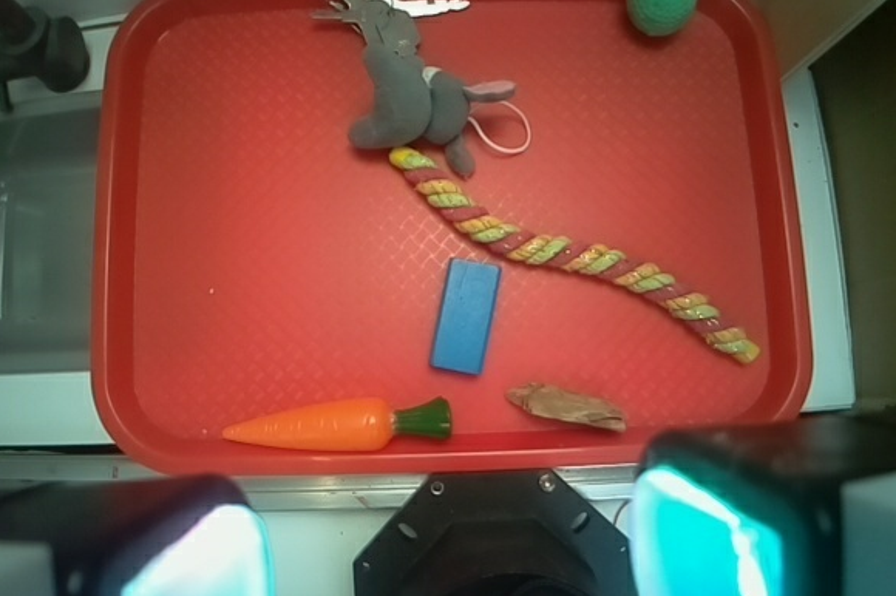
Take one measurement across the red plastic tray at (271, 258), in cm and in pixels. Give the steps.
Physical size ≈ 43.8 cm
Opposite edges: (97, 228), (795, 204)
Size in pixels = √((795 − 97)² + (228 − 204)²) = 698 px
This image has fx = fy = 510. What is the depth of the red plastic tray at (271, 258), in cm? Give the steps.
Depth = focal length × physical size ÷ size in pixels = 510 × 43.8 ÷ 698 = 32.0 cm
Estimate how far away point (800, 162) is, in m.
0.332
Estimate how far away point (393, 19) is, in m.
0.315
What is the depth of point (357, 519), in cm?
31.1
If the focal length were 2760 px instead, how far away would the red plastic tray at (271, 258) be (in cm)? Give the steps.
Depth = focal length × physical size ÷ size in pixels = 2760 × 43.8 ÷ 698 = 173.2 cm
